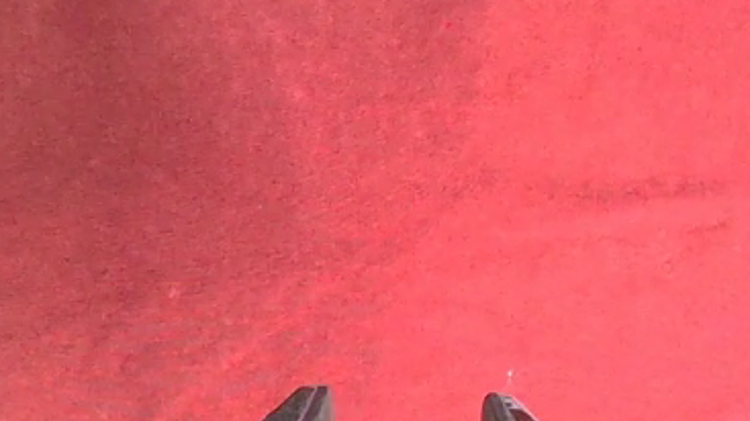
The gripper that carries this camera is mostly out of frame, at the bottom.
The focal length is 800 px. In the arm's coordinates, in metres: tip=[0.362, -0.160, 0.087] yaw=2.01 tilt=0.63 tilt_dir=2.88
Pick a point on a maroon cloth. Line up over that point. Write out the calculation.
Maroon cloth: at (642, 123)
Going straight down, the gripper lands at: (287, 278)
Gap right in the image ≈ 0.111 m
Gap up in the image ≈ 0.035 m
Image right, in the arm's axes = (cos(yaw), sin(yaw)) = (cos(2.01), sin(2.01)) = (-0.425, 0.905)
Image up, in the arm's axes = (-sin(yaw), cos(yaw)) = (-0.905, -0.425)
Move = gap right × image right + gap up × image up = 0.111 × (-0.425, 0.905) + 0.035 × (-0.905, -0.425) = (-0.079, 0.086) m
Goal = tip + move = (0.362, -0.160) + (-0.079, 0.086) = (0.283, -0.074) m
Distance to move = √((-0.079)² + 0.086²) = 0.117 m
Lined up before the move (within 0.02 m)? 0.117 ≥ 0.02, so no
